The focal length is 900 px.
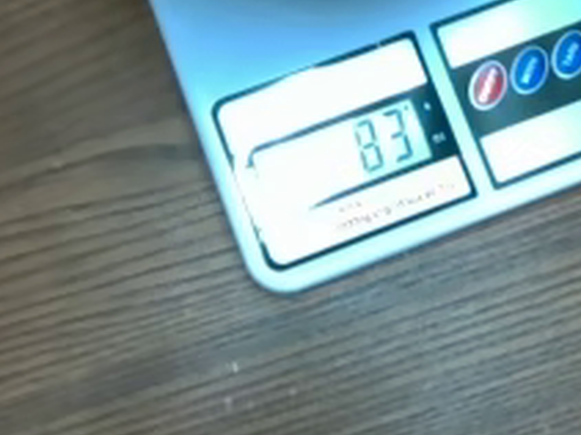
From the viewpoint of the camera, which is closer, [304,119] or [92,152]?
[304,119]

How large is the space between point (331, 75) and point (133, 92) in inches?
2.72

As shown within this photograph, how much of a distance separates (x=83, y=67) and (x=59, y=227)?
2.15 inches

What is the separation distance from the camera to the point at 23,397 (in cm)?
28.3

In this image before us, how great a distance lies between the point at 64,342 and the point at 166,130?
75 millimetres

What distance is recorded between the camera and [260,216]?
27.3 cm

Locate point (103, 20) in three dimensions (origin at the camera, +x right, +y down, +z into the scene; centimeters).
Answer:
(-6.3, -6.7, 30.5)

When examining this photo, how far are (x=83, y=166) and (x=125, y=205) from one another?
0.02 metres

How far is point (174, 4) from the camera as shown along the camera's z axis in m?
0.28

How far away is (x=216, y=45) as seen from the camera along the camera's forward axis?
27.9 centimetres

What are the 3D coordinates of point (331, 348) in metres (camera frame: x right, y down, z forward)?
(0.013, 0.041, 0.282)

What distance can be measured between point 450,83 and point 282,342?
9.6 centimetres

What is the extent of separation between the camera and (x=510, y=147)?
275 millimetres

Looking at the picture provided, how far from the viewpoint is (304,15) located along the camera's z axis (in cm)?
27.9

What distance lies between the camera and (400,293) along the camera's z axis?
285 millimetres

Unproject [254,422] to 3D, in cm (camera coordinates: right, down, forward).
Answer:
(-1.1, 6.3, 27.9)

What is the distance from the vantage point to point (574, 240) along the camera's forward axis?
28.5 cm

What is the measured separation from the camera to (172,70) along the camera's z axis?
0.987 feet

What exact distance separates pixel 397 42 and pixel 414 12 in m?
0.01

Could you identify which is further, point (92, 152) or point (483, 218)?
point (92, 152)
